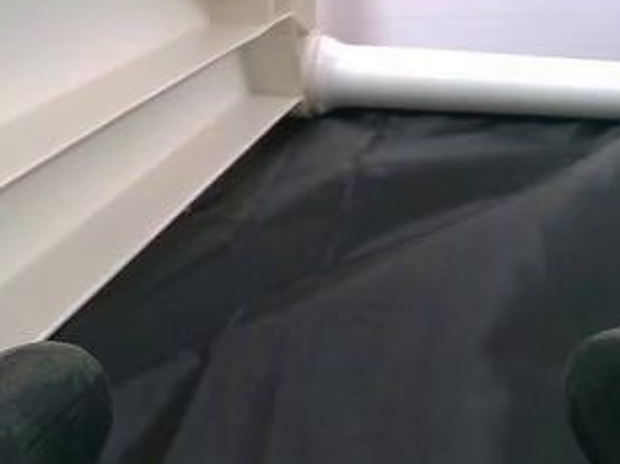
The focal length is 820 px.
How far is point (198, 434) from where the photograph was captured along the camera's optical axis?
0.21m

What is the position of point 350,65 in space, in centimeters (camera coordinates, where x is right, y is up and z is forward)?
(2.1, 8.9, 44.9)

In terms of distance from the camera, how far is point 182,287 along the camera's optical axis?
0.959 feet

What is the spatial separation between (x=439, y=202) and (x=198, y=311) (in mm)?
132

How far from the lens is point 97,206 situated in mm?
304

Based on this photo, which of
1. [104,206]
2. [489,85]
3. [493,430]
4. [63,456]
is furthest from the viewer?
[489,85]

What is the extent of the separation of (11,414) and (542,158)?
0.36 meters

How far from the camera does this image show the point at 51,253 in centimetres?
27.3

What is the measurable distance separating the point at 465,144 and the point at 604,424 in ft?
1.13

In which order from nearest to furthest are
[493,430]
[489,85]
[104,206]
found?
[493,430]
[104,206]
[489,85]

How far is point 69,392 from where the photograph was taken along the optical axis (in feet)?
0.28

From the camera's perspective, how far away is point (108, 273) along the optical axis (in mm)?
280

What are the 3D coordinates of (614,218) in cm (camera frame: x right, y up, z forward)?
(12.1, 0.5, 33.1)

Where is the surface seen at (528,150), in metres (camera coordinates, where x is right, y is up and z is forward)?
(0.109, 0.040, 0.418)

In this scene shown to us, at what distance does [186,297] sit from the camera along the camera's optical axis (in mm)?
286

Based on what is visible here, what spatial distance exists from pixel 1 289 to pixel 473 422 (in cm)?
14.6

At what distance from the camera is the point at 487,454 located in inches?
8.02

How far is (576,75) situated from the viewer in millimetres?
426

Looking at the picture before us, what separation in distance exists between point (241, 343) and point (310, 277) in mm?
51

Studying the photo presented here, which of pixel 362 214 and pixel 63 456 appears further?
pixel 362 214

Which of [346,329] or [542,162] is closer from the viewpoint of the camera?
[346,329]

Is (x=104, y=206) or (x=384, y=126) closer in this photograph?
(x=104, y=206)

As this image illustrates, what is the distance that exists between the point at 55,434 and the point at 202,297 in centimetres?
20.6
